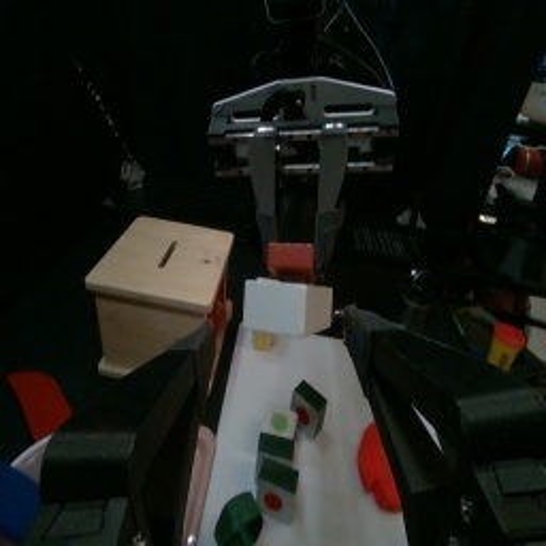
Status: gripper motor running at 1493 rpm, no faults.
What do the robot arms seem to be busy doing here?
Handling toy blocks over a white board
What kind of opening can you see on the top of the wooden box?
It has a narrow, dark slot cut into its top.
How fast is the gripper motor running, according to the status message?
1493 rpm
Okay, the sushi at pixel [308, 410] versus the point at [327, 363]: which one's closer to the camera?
The sushi at pixel [308, 410] is the nearer one.
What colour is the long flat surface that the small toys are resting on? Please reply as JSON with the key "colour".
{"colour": "white"}
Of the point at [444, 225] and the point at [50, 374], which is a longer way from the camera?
The more distant is the point at [444, 225].
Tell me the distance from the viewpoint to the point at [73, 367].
The depth is 17 inches.
